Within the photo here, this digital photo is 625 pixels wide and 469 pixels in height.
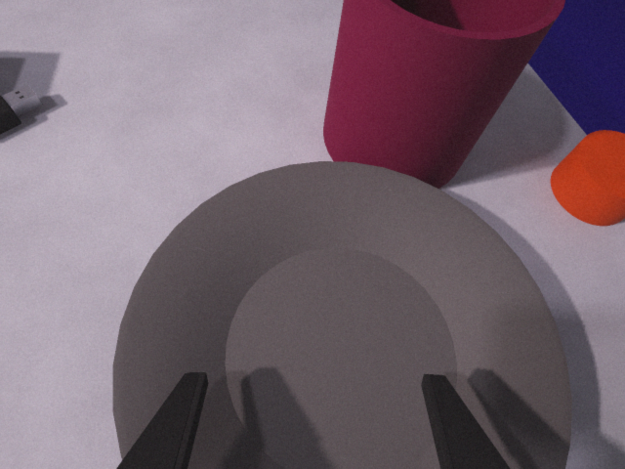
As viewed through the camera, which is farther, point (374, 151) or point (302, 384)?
point (374, 151)

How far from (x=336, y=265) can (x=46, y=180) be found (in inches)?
4.97

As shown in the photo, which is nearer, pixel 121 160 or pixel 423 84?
pixel 423 84

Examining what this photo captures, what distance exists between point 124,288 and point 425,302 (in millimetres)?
114

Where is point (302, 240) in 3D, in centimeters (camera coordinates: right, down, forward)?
(-0.4, 0.3, 17.1)

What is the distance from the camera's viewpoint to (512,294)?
0.16 meters

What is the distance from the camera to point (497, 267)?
0.533 ft

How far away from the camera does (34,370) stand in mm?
146

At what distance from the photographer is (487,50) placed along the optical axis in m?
0.12

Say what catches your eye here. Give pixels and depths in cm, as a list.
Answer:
- mug (426, 78): 13.5 cm
- cylinder (593, 179): 17.9 cm
- plate (341, 326): 15.8 cm

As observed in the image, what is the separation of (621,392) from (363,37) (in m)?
0.16

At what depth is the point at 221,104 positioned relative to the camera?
0.683 feet

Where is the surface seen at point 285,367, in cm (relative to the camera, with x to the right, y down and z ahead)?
(-0.9, 4.6, 15.0)

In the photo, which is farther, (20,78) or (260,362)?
(20,78)

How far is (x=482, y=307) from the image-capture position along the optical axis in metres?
0.16

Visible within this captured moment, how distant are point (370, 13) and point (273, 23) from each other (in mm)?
125

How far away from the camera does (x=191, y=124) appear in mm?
201

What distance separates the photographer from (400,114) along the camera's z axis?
0.15 metres
